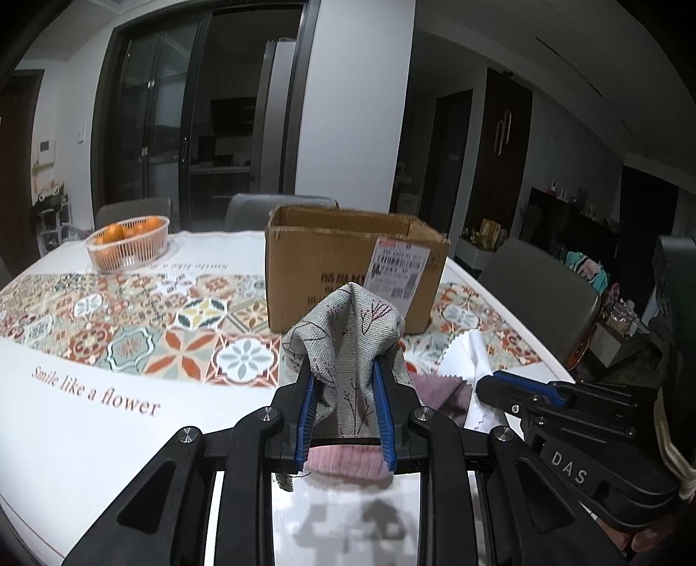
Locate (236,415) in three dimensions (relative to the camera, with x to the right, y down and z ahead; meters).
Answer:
(-0.111, 0.122, 0.239)

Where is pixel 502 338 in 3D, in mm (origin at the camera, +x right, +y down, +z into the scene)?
(281, 75, 414)

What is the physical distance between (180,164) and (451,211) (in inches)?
105.98

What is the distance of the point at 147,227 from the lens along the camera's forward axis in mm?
553

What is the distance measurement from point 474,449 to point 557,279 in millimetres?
593

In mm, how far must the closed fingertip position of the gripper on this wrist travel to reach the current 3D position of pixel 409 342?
273

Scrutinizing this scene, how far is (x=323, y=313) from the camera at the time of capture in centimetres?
10.9

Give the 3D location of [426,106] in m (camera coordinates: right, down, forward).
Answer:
(1.157, -2.701, 2.987)

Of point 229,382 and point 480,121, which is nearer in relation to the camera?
point 229,382

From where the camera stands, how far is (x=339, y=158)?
4.609 ft

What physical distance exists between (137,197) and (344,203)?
1.486m

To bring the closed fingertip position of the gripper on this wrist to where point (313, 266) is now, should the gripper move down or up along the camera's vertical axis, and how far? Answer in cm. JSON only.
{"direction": "up", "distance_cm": 7.1}

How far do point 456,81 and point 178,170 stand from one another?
313.9 cm

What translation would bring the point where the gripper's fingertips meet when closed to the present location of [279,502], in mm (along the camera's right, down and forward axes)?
(-54, 135, 37)

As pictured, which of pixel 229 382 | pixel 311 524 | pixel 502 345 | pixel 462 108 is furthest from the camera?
pixel 462 108

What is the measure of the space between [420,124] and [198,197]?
324.7cm

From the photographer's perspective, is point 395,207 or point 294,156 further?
point 395,207

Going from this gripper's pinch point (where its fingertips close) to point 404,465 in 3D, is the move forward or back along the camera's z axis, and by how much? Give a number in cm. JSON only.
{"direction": "back", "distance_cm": 6.6}

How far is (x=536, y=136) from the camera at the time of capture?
6.624 feet

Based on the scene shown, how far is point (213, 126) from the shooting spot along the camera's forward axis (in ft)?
9.103

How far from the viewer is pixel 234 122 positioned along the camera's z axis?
2.806m

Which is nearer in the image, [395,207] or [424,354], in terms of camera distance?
[424,354]

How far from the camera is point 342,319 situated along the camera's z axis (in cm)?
11.4

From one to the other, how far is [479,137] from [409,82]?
1.551 metres

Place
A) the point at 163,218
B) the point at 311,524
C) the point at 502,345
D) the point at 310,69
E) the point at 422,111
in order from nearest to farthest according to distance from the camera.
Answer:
the point at 311,524
the point at 502,345
the point at 163,218
the point at 310,69
the point at 422,111

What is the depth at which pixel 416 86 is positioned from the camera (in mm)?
2757

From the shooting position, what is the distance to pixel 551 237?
99.09 inches
